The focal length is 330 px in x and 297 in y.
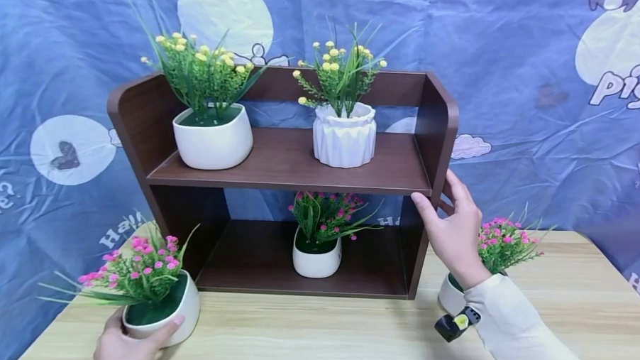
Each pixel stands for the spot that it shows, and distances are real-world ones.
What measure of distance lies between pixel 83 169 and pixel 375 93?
0.522 m

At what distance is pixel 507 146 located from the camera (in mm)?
603

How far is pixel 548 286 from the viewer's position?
1.883 feet

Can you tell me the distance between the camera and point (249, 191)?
72.8cm

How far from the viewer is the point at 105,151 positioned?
0.642 m

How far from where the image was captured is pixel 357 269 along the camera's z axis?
2.043 feet

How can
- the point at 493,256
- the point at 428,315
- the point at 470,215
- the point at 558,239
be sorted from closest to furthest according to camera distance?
the point at 470,215 < the point at 493,256 < the point at 428,315 < the point at 558,239

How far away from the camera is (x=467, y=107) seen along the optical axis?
578mm

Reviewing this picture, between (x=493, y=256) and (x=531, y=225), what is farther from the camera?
(x=531, y=225)

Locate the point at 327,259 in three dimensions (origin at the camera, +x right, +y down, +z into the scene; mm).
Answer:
(14, 156, 579)

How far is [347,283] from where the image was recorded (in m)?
0.592

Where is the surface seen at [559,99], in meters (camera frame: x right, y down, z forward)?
(0.416, -0.157, 0.536)

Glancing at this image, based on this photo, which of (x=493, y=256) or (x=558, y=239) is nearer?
(x=493, y=256)

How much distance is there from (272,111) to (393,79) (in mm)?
222

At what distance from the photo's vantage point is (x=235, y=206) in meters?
0.744

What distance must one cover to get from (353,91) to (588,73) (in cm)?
40.6

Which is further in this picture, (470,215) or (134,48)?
(134,48)

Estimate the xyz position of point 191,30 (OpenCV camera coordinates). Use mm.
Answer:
(-193, -250, 527)

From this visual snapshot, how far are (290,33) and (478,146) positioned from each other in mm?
404

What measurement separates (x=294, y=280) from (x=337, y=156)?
0.287 meters

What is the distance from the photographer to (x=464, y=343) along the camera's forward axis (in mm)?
491

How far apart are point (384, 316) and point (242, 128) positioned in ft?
1.315

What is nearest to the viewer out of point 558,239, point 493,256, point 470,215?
point 470,215
